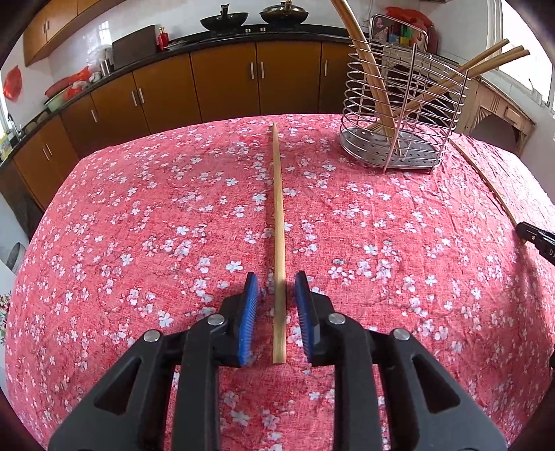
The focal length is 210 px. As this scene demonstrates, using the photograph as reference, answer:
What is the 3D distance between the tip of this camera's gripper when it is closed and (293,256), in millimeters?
20

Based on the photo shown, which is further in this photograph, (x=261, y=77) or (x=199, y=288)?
(x=261, y=77)

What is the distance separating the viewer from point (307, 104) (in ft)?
3.90

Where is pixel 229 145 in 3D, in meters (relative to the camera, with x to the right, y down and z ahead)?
(-0.056, -0.093, 0.233)

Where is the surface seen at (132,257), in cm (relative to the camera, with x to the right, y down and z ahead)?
(-11.3, 2.5, 13.9)

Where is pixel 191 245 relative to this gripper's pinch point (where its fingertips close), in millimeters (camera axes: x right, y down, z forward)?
(-62, -21, 16)

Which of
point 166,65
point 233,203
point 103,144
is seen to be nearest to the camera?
point 233,203

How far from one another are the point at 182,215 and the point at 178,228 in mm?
14

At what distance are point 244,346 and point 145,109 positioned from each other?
1.47 metres

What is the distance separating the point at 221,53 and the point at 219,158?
110.8 centimetres

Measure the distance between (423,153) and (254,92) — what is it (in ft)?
3.83

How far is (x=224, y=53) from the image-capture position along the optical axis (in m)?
0.86

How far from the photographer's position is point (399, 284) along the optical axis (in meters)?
0.12

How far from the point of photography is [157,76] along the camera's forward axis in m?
0.87

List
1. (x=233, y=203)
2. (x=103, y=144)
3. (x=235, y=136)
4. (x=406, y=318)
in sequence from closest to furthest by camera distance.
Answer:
(x=406, y=318)
(x=233, y=203)
(x=235, y=136)
(x=103, y=144)

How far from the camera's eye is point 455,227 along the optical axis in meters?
0.15

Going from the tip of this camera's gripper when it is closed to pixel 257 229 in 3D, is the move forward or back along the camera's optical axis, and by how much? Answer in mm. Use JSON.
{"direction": "forward", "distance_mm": 24}

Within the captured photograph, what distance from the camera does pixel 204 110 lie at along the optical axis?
1.12m

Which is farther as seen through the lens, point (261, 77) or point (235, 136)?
point (261, 77)

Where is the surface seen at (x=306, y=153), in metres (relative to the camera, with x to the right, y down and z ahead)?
(0.032, -0.077, 0.218)

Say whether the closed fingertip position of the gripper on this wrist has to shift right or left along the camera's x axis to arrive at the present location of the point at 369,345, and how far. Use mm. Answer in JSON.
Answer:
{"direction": "right", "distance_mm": 35}

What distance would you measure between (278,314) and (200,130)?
263 mm

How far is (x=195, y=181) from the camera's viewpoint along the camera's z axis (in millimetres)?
193

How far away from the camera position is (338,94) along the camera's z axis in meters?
1.14

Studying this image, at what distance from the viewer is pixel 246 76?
100.1 centimetres

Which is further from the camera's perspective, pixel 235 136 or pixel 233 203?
pixel 235 136

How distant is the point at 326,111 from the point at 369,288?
139.2cm
